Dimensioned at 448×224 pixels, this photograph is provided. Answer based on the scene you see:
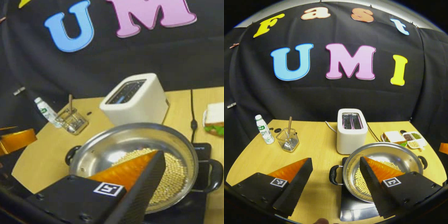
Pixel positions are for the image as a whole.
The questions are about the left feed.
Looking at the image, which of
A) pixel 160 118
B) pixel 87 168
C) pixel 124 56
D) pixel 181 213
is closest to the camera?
pixel 181 213

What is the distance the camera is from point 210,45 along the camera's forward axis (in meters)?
0.520

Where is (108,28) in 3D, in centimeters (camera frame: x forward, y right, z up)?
(70.8, -7.3, 43.9)

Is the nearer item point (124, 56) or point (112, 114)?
point (112, 114)

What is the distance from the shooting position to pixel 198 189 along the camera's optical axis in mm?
231

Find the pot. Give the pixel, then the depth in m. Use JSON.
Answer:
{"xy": [118, 146], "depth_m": 0.375}

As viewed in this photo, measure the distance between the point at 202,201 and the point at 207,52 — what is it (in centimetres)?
62.7

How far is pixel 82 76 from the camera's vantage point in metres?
1.033

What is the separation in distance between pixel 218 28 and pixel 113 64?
0.551 metres

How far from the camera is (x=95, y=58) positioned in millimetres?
870

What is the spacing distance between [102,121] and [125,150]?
0.403 m

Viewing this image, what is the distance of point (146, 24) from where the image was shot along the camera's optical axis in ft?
1.965

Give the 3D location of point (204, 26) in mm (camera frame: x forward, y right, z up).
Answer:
(482, 319, 386)

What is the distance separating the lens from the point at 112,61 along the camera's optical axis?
82.8cm

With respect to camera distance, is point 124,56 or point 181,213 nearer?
point 181,213

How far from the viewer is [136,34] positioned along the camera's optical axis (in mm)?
655

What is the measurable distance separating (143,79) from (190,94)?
206 mm

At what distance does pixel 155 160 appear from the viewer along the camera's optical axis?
130 millimetres
